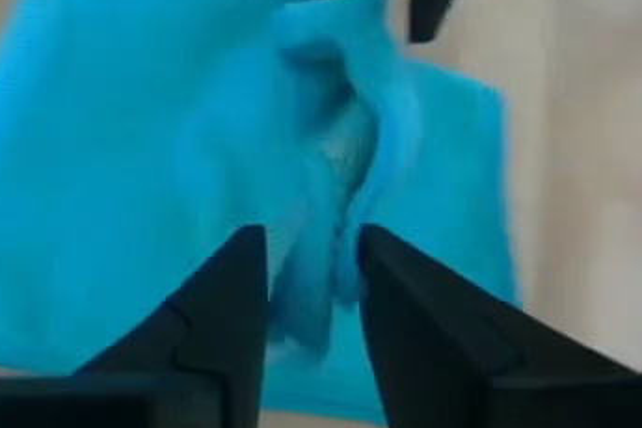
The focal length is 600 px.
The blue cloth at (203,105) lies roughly 4.7 inches from the fingertips.
